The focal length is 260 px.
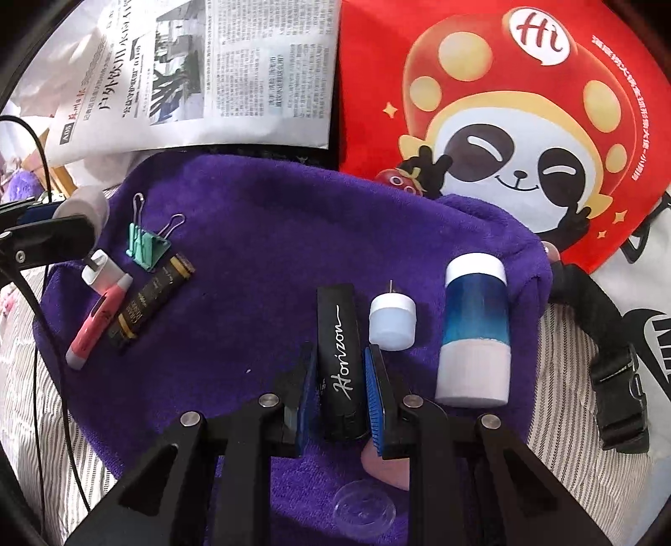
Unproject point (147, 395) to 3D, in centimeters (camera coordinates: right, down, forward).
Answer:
(-11.3, 6.4, 10.9)

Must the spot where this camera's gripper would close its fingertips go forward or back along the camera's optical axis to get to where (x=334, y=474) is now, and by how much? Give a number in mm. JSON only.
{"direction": "back", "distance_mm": 32}

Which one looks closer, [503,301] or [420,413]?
[420,413]

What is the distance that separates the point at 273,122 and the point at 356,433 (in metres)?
0.179

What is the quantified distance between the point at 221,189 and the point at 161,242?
61 mm

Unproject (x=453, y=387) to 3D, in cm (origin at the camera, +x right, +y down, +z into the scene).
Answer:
(4.5, 4.1, 9.1)

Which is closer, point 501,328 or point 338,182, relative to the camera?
point 501,328

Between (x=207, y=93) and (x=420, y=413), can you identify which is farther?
(x=207, y=93)

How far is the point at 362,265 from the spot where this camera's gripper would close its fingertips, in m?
0.055

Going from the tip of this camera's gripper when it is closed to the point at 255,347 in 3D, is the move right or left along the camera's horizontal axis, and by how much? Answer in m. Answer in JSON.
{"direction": "left", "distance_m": 0.046}

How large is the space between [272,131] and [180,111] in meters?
0.083

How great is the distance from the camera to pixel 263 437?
6.3 cm

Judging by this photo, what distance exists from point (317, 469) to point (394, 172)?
0.171m

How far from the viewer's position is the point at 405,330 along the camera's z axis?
117 millimetres

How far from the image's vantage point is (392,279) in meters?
0.149

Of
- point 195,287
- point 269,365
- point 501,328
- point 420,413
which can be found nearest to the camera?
point 420,413

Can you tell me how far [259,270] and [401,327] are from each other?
9.0cm

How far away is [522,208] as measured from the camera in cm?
12.7

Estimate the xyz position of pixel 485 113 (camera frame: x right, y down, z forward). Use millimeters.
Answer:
(74, -89, 95)

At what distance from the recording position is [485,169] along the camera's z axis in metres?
0.120

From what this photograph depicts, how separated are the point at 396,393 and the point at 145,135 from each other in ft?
0.801

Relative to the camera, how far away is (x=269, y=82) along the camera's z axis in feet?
0.381

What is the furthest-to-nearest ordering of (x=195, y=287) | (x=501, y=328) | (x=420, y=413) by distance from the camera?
(x=195, y=287), (x=501, y=328), (x=420, y=413)

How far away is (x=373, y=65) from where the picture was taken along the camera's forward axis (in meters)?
0.099

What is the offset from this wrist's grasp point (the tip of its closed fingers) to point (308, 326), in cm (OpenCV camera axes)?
(-1.8, -1.5, 0.5)

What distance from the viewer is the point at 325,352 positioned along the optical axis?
114 millimetres

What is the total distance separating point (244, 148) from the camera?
0.160 m
